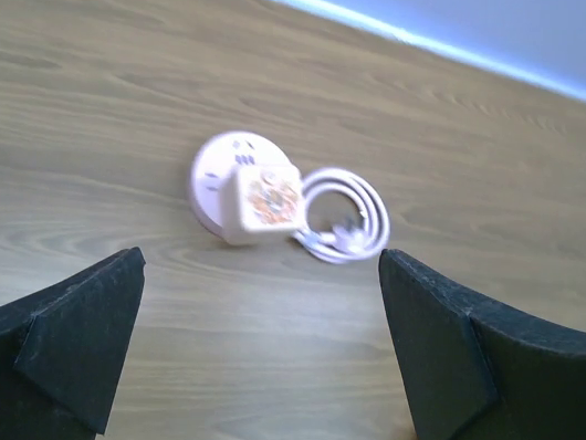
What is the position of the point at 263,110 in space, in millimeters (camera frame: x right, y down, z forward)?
(-32, -118, 461)

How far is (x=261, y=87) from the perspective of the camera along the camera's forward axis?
46.6 centimetres

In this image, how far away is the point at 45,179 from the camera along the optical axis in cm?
36.2

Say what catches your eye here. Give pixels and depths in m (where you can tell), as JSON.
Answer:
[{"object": "coiled cable", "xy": [346, 217]}, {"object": "charger", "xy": [244, 199], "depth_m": 0.334}]

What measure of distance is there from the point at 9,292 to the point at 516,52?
2.219 feet

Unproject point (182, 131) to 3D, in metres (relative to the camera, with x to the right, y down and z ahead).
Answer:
(-0.108, -0.088, 0.420)

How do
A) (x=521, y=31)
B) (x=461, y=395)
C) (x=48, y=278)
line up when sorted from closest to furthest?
(x=461, y=395) < (x=48, y=278) < (x=521, y=31)

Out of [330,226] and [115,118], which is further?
[330,226]

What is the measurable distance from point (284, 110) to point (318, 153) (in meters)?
0.06

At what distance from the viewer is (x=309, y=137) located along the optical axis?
474mm

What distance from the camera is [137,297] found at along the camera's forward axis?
14.6cm

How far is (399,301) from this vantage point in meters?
0.13

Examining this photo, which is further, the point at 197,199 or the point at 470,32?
the point at 470,32

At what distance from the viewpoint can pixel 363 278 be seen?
0.46 metres

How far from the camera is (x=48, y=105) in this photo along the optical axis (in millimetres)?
377

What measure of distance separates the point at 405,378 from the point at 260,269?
0.972 ft

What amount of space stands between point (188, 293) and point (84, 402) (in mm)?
283

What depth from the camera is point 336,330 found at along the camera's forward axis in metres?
0.43
